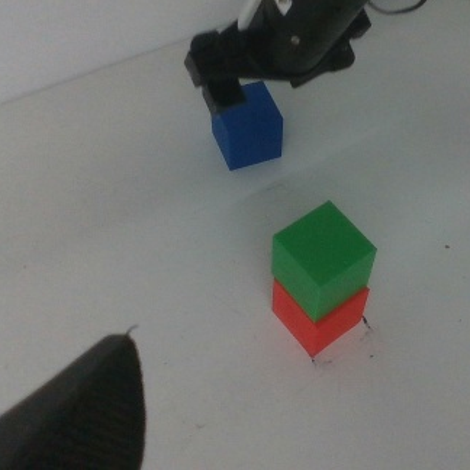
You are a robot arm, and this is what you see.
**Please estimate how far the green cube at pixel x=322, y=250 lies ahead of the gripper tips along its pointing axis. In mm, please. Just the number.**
286

